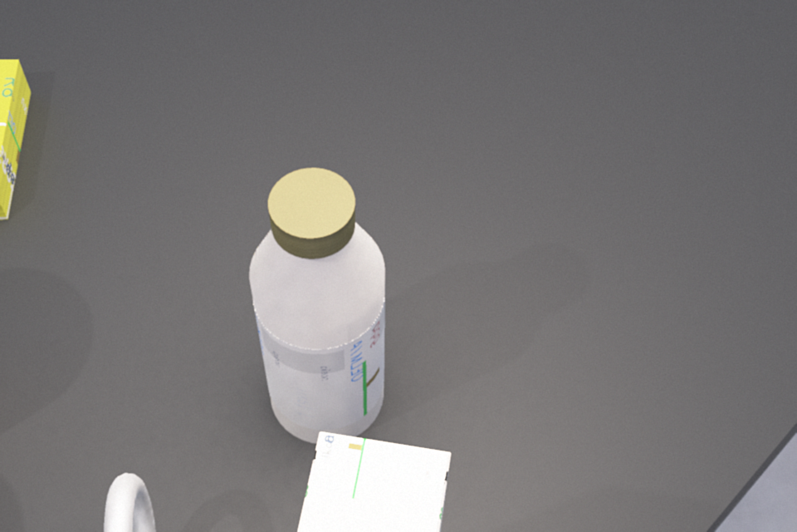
Input: How much is the distance from the bottle at (320,308) to the surface at (301,419)?
A) 16.0cm B) 8.8cm C) 29.2cm D) 53.1cm
Output: B
Input: From the viewpoint of this shot, is the bottle at (320,308) under 70cm away?
A) Yes B) No
Output: A
Input: Need depth of the surface at (301,419) from the camera.
A) 97.0cm B) 24.0cm C) 48.2cm D) 11.9cm
Output: C
Input: Depth of the surface at (356,284) from the viewer?
A) 41.3cm B) 20.8cm
Output: A
Input: camera to the surface at (719,120) distance pls
A) 103.1cm B) 175.5cm C) 60.5cm
Output: C
